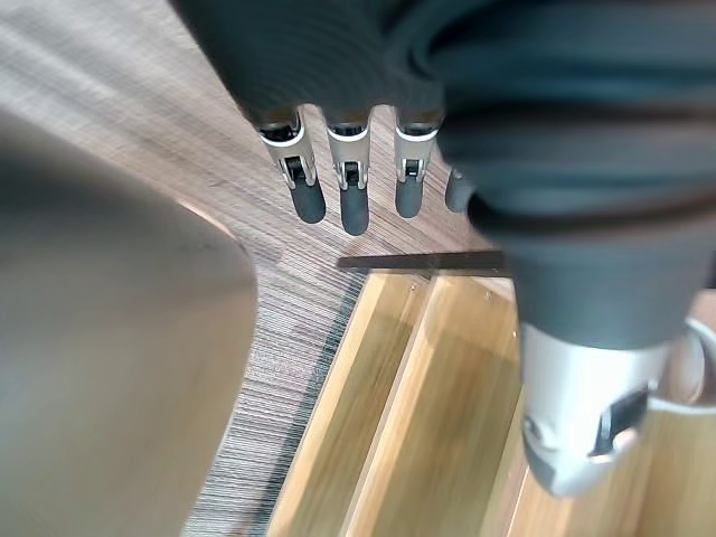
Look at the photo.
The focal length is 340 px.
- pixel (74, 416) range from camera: 94 mm
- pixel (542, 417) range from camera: 76 mm
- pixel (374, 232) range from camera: 689 mm
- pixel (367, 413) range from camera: 563 mm
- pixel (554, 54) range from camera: 40 mm
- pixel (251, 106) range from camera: 91 mm
